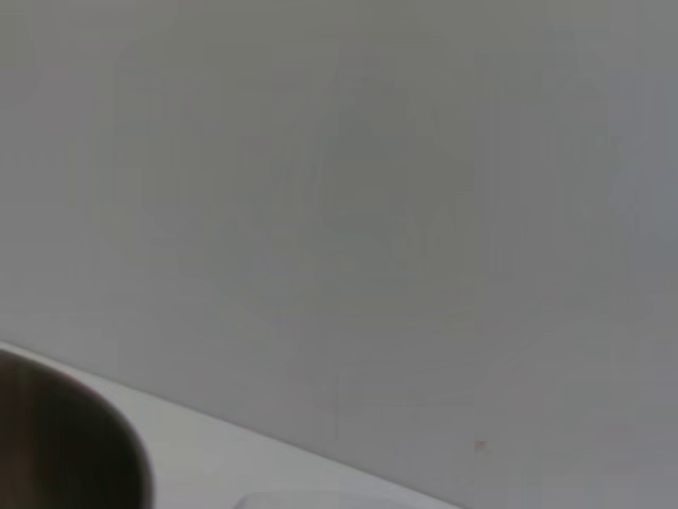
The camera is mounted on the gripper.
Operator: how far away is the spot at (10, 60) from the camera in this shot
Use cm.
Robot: The depth is 41.5 centimetres.
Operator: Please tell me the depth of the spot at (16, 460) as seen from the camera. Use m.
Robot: 0.219 metres or so.
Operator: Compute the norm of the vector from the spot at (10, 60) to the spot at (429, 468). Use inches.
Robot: About 14.2 inches, straight-line.
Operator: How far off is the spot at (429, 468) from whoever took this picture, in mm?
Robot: 359 millimetres or so.
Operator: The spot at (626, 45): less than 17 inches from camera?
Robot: Yes
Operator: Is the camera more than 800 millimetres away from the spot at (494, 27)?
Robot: No
